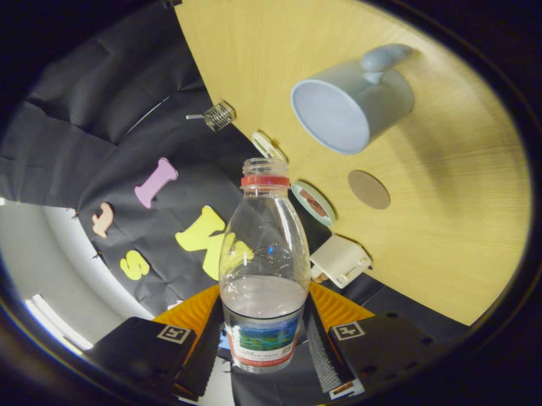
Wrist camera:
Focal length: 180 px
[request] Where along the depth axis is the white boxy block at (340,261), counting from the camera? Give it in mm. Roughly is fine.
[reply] 538 millimeters
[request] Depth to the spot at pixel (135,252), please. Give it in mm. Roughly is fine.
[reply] 865 millimeters
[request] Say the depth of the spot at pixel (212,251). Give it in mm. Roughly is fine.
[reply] 845 millimeters
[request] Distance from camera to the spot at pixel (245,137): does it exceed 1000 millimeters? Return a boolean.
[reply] false
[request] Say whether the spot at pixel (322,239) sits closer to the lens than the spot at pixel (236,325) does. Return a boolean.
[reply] false
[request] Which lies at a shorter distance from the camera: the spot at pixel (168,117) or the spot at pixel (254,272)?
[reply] the spot at pixel (254,272)
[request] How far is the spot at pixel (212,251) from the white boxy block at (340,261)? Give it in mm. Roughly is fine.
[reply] 602 millimeters
